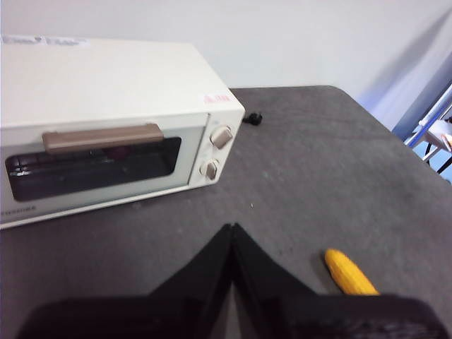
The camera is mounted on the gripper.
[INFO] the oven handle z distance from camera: 36.7 cm
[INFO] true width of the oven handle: 2.4 cm
